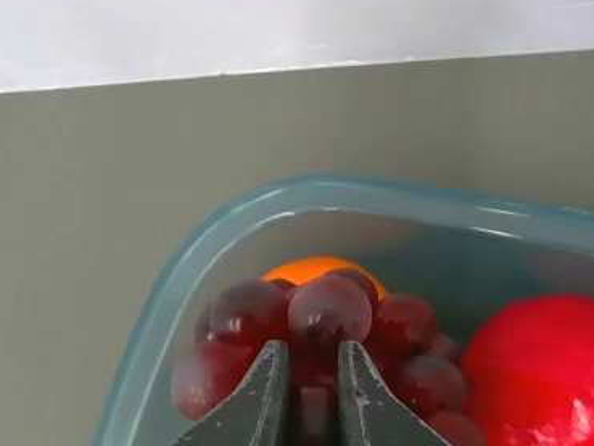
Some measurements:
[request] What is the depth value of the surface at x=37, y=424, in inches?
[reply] roughly 14.3 inches
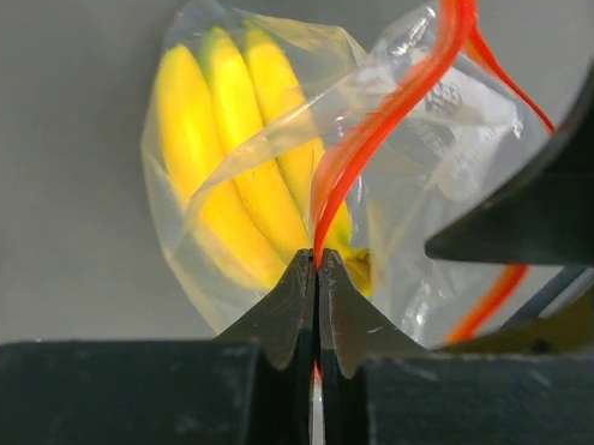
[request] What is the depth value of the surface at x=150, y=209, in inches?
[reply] roughly 12.5 inches
